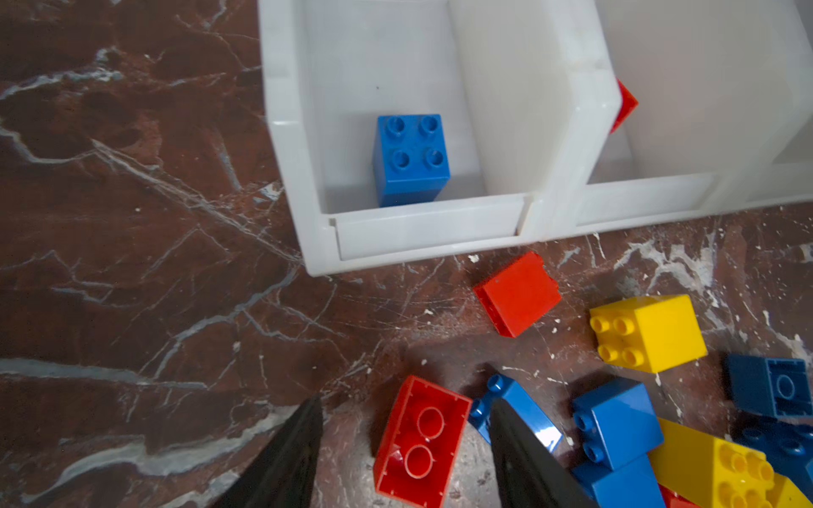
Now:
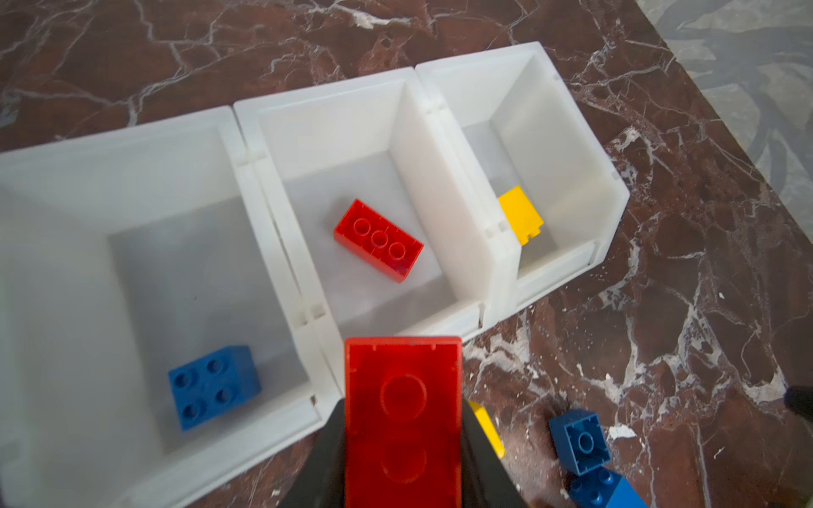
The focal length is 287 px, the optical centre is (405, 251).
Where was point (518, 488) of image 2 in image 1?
[679, 413]
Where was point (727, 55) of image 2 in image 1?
out of view
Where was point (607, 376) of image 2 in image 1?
[797, 337]
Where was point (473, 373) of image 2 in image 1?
[647, 274]
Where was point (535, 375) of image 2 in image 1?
[715, 303]
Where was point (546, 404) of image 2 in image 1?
[722, 338]
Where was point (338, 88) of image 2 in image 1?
out of view
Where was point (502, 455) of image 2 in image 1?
[668, 371]
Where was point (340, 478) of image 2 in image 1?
on the gripper
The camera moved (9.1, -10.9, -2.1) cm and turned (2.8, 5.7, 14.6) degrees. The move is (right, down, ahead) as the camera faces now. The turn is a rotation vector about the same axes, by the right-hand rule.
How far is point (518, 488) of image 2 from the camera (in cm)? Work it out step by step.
Match in image 1: (679, 413)
Lens distortion: small, but non-square pixels can throw off triangulation
Estimated depth ≈ 22.0 cm
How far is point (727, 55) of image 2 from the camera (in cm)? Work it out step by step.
Match in image 1: out of view, so can't triangulate
Estimated depth ≈ 42.9 cm
